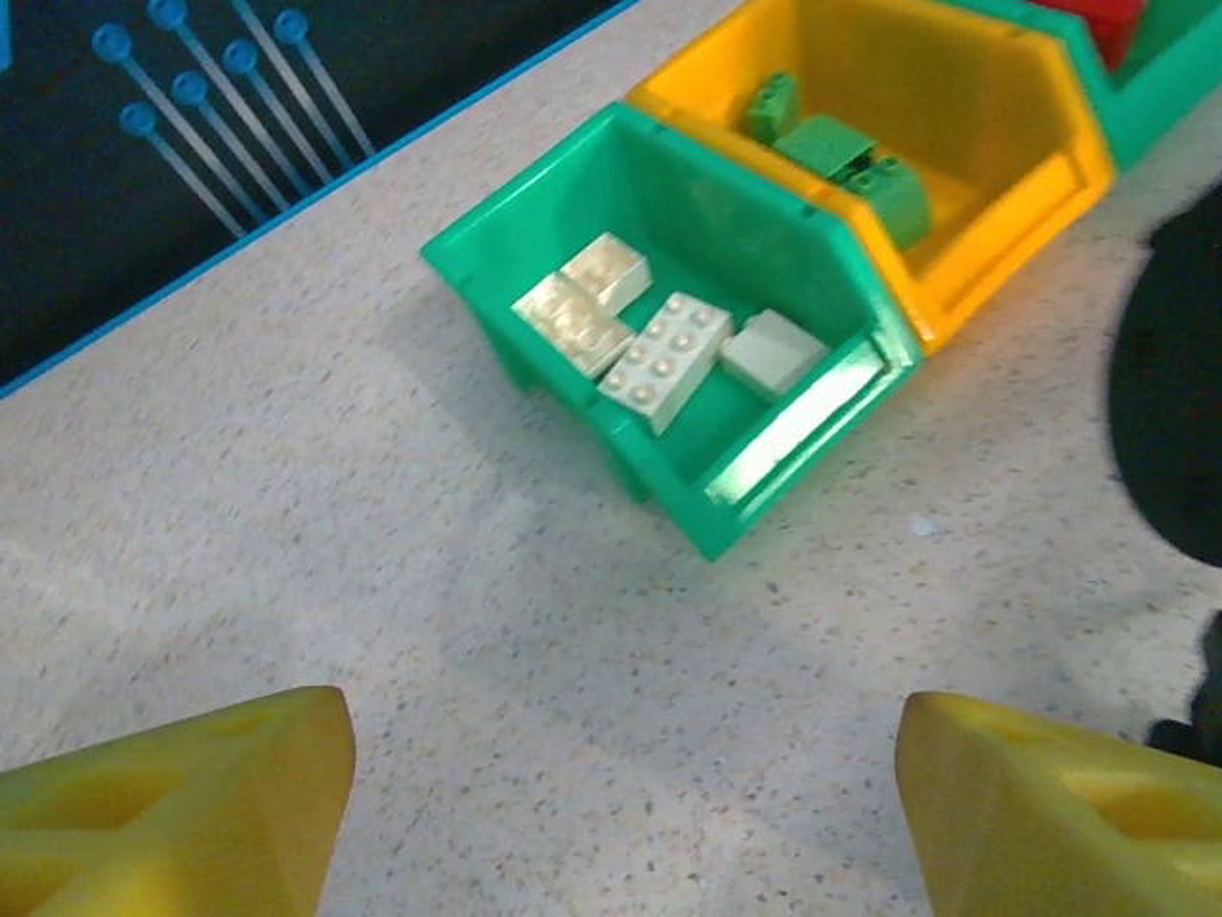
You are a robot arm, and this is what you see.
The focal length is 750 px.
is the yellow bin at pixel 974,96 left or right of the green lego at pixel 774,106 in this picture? Right
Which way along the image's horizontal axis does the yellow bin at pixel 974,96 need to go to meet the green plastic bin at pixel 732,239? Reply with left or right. Left
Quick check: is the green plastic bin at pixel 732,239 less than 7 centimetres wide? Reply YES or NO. NO
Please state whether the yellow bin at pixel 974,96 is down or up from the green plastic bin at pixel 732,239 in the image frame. Up
